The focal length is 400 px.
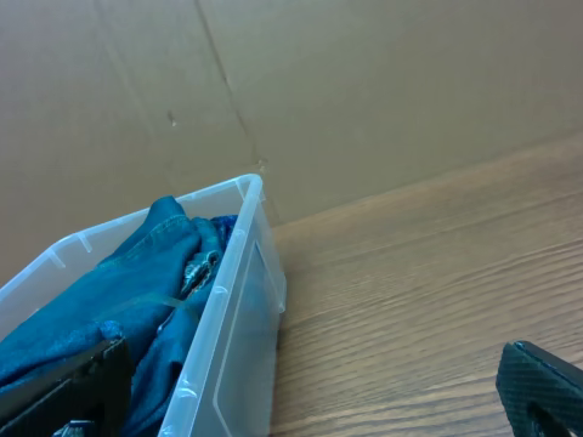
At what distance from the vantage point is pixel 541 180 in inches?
19.19

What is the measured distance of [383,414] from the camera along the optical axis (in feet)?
0.945

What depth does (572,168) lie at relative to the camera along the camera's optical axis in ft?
1.584

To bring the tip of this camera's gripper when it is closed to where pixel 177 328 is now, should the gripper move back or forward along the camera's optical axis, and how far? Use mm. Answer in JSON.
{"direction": "forward", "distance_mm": 161}

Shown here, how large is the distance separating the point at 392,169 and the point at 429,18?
218 mm

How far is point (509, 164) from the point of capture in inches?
21.88

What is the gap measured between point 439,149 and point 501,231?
213mm

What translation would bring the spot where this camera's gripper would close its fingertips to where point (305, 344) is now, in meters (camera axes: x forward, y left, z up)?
(0.290, -0.009, -0.088)

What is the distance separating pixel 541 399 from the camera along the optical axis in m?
0.075

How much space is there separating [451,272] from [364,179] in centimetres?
26.2

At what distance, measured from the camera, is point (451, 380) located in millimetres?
290

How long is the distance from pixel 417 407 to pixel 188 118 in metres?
0.495

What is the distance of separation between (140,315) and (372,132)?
44.5 cm

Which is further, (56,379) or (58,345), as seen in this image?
(58,345)

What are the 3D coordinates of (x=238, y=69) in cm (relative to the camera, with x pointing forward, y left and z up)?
(57.0, 7.5, 21.4)

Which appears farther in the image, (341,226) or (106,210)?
(106,210)

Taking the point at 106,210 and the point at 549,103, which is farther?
the point at 106,210

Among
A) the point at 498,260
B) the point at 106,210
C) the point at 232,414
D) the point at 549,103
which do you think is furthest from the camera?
the point at 106,210

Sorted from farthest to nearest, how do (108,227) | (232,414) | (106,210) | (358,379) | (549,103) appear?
(106,210) → (549,103) → (108,227) → (358,379) → (232,414)

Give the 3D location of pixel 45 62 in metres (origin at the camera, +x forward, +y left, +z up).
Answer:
(0.578, 0.350, 0.223)

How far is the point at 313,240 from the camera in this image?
570mm

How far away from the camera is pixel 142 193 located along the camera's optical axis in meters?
0.652

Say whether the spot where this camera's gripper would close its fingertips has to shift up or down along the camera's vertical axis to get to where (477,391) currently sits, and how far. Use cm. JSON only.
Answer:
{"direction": "down", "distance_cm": 9.0}

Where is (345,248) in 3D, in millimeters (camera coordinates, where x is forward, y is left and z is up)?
(517, -72, -39)

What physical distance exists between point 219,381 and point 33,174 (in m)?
0.575

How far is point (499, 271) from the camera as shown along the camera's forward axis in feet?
1.221

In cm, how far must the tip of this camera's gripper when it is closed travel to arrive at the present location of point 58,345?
22.3
